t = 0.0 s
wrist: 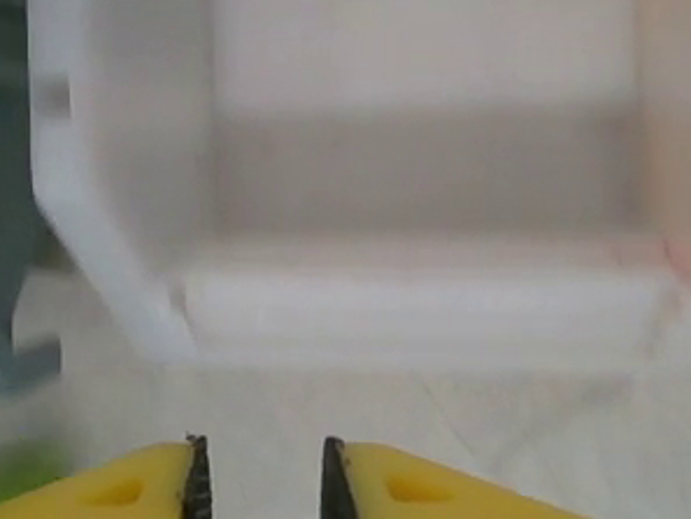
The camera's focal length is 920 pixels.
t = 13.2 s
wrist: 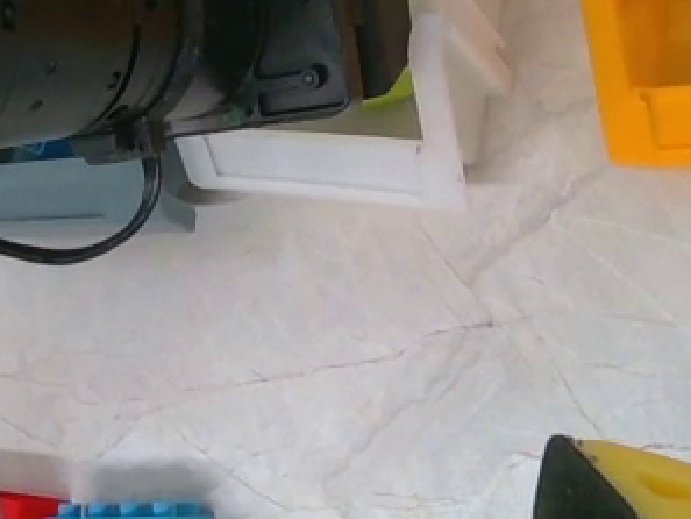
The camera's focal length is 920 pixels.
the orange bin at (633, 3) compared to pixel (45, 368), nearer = The orange bin at (633, 3).
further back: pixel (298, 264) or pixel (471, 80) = Pixel (298, 264).
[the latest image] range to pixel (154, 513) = 14.3 inches.
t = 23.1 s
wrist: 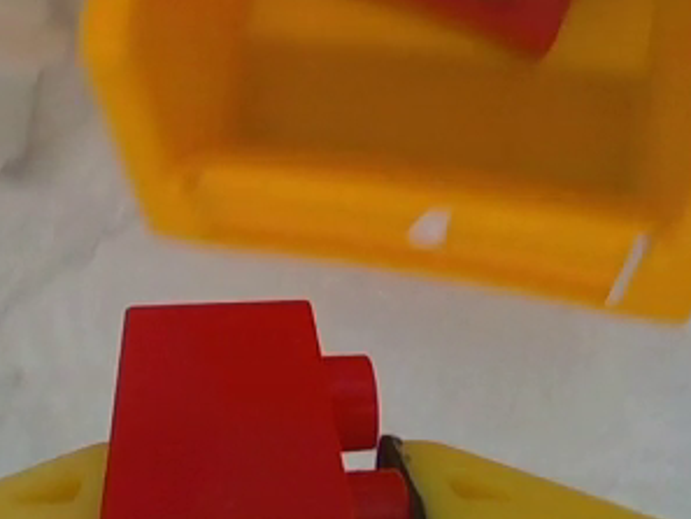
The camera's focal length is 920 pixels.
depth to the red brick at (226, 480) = 2.9 inches.
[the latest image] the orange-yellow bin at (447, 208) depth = 7.4 inches.
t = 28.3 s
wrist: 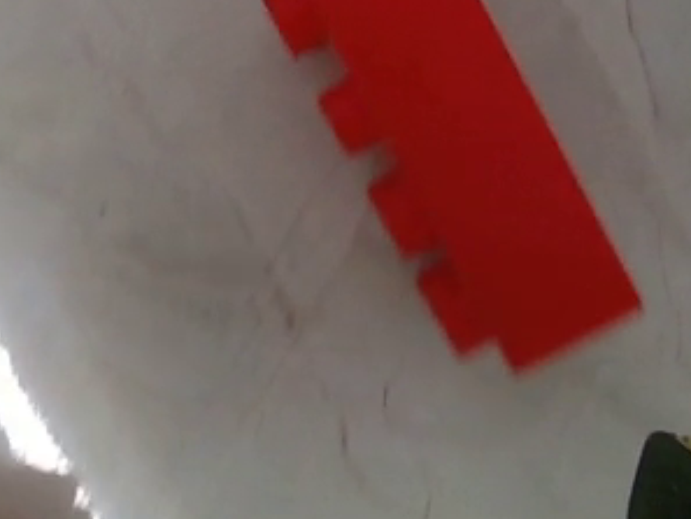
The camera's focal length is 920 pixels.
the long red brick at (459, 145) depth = 4.7 inches.
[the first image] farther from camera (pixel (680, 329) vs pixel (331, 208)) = Pixel (331, 208).
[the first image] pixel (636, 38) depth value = 8.1 inches.
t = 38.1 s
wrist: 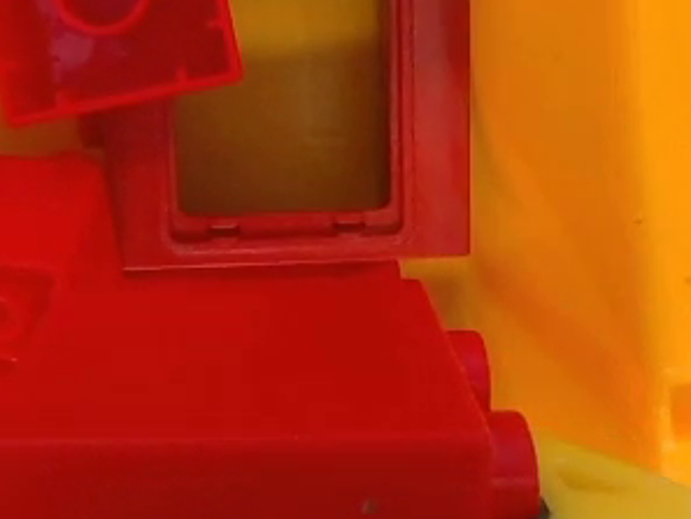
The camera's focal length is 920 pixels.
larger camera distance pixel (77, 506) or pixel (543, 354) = Pixel (543, 354).
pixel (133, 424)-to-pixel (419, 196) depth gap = 3.3 inches.
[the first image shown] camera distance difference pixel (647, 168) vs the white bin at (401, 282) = 1.2 inches.
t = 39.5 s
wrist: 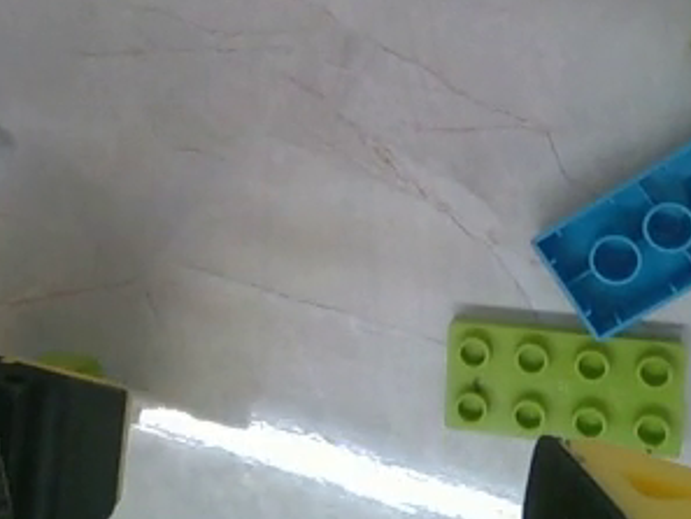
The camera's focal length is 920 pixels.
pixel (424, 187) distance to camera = 11.1 inches.
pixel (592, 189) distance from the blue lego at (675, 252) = 1.3 inches.
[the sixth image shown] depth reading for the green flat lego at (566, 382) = 10.6 inches.
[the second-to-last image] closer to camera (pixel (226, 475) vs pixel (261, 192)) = Pixel (226, 475).
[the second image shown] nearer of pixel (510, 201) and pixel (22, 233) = Pixel (510, 201).
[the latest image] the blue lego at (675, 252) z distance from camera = 9.7 inches.
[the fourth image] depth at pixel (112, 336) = 6.0 inches.
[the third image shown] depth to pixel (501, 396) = 9.3 inches.
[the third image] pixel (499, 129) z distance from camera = 8.9 inches.
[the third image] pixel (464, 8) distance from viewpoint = 7.6 inches.
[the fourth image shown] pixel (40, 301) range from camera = 5.9 inches.
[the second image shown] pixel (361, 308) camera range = 14.4 inches.
